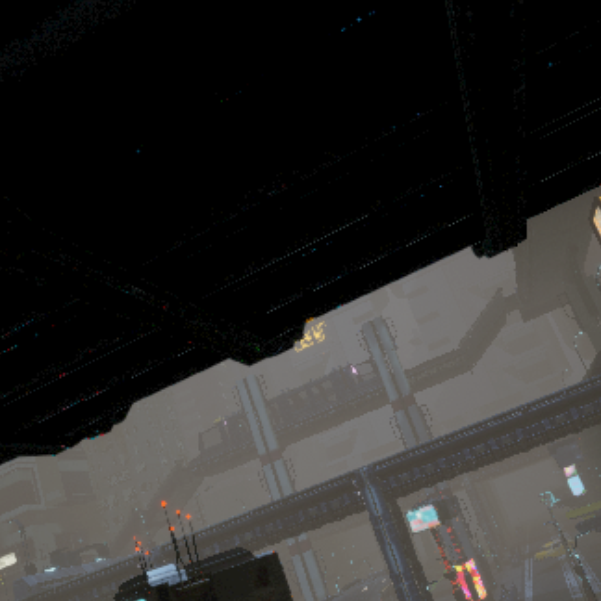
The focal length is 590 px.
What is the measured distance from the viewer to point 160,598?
852 centimetres

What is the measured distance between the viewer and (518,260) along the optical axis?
45.2m

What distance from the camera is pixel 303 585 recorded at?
5175 centimetres

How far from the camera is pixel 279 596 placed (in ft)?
38.0

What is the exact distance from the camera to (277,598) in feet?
38.0

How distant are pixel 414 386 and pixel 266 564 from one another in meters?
45.8

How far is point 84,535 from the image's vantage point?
73.8m

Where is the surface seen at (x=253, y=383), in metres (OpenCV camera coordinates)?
(-4.70, 8.72, 59.27)

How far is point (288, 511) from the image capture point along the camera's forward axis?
30555 mm

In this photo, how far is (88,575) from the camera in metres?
35.0

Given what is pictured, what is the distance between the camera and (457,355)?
53535 mm

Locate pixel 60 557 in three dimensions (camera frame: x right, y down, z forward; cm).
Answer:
(-2011, 2175, 4787)

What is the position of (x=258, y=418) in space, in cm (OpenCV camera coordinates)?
(-419, 1232, 5923)
